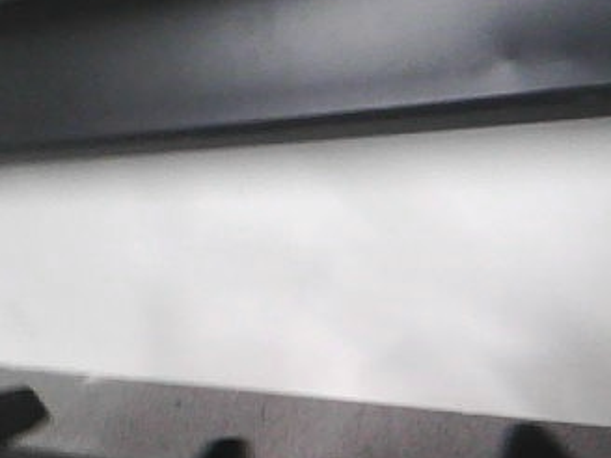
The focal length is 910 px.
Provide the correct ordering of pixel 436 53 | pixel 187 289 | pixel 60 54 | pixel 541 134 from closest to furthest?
pixel 436 53, pixel 541 134, pixel 60 54, pixel 187 289

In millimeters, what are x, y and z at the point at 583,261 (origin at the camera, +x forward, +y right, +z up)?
(565, 176, -21)

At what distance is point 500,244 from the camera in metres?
0.588

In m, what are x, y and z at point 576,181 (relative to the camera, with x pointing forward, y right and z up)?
(0.528, 0.160, 0.028)

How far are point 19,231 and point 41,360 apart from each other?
211 mm

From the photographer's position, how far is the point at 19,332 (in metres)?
0.997

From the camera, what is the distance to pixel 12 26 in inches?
23.45

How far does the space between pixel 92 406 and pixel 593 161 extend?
629 millimetres

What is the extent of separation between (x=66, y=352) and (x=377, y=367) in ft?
1.274

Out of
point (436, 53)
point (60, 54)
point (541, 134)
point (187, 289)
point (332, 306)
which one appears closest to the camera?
point (436, 53)

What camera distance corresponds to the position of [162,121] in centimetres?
58.0

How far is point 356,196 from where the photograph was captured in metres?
0.620

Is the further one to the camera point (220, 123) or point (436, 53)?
point (220, 123)

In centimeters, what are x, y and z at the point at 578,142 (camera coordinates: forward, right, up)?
(51.1, 15.6, 5.0)

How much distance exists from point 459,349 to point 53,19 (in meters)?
0.360

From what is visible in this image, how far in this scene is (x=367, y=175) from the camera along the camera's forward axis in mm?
603

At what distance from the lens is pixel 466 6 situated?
0.430 metres

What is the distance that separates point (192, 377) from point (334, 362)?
18.5 cm

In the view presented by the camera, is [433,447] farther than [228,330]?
No

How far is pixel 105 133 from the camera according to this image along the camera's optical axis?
2.011 ft

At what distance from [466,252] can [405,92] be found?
16.6 centimetres

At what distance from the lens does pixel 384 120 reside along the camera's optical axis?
48.8 cm

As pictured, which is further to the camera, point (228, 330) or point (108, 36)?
point (228, 330)
